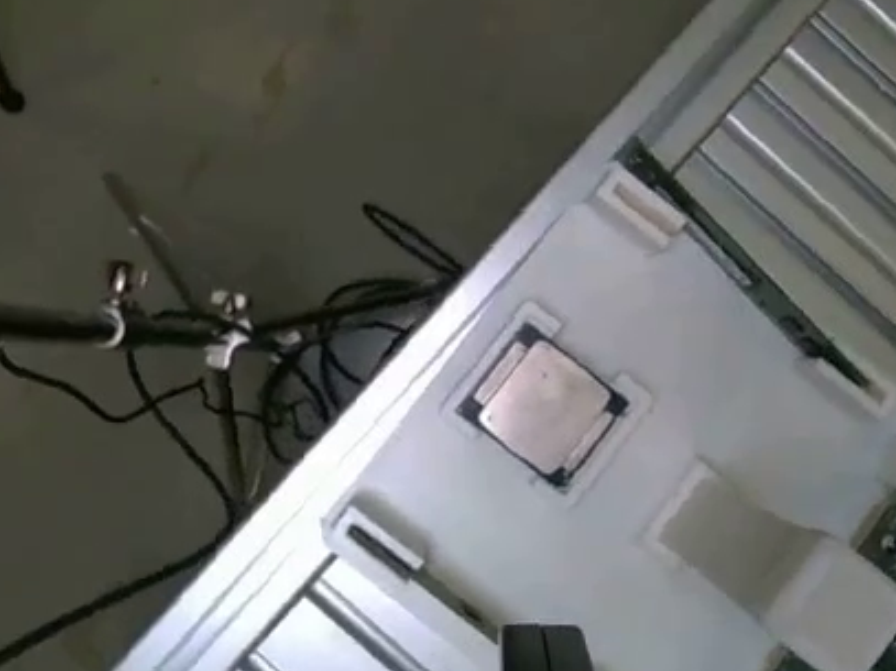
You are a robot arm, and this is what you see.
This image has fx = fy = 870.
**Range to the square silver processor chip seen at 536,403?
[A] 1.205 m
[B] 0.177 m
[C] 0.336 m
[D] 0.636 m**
C

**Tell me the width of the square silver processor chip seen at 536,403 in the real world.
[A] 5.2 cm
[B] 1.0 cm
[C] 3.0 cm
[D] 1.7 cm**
A

